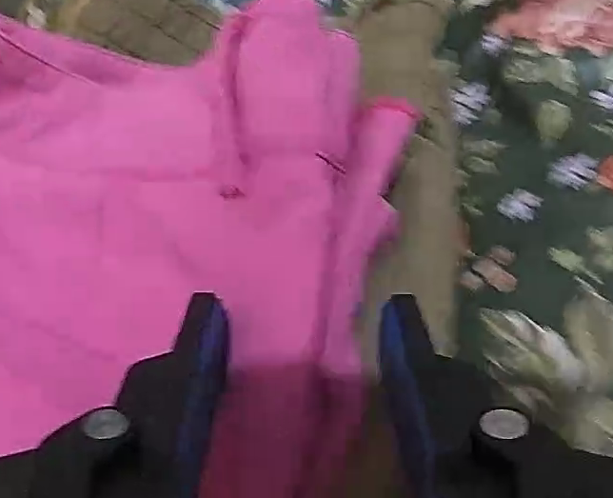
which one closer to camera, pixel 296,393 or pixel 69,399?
Pixel 296,393.

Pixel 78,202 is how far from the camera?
0.149m.

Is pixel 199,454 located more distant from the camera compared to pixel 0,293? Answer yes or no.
No.

